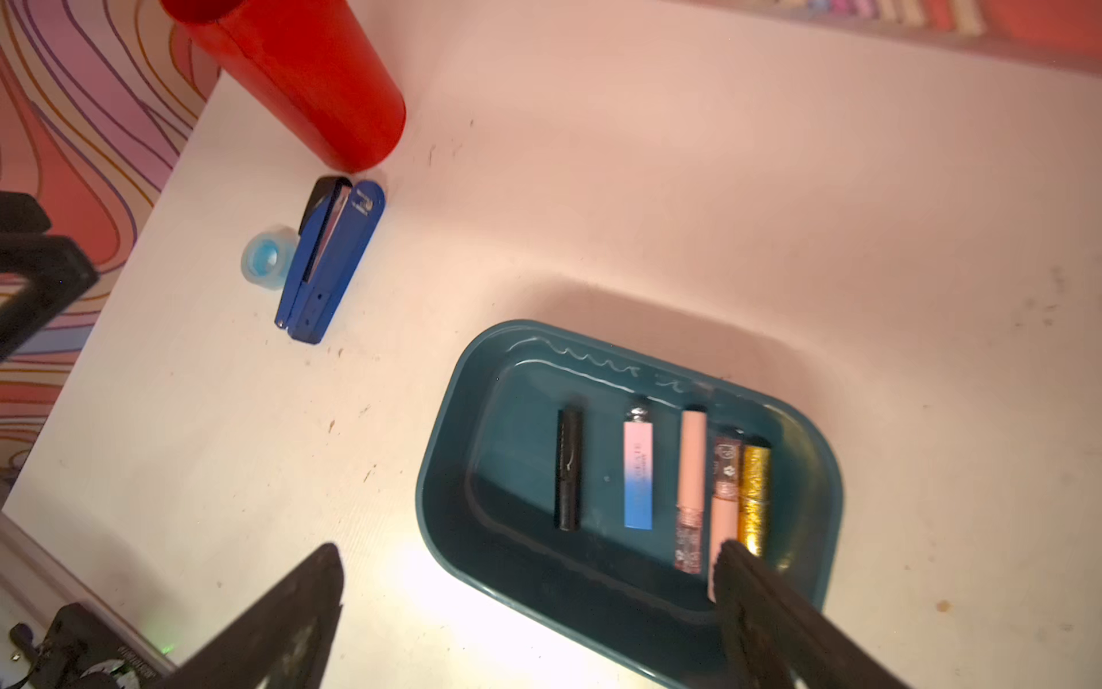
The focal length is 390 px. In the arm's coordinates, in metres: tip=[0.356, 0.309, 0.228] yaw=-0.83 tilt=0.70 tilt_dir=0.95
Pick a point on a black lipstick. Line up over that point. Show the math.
Black lipstick: at (569, 470)
Going straight down, the gripper lands at: (589, 475)
Gap right in the image: about -0.014 m
Gap up in the image: about 0.005 m
Image right, in the arm's axes = (cos(yaw), sin(yaw)) = (cos(-0.83), sin(-0.83)) = (0.675, -0.738)
Image up, in the arm's axes = (-sin(yaw), cos(yaw)) = (0.738, 0.675)
Move = gap right * image right + gap up * image up = -0.014 * (0.675, -0.738) + 0.005 * (0.738, 0.675) = (-0.006, 0.014) m
New position = tip + move = (0.356, 0.309) + (-0.006, 0.014) = (0.350, 0.323) m
Length of the move = sqrt((-0.006)^2 + 0.014^2) = 0.015 m
Already lined up (within 0.02 m)? 0.015 < 0.02, so yes
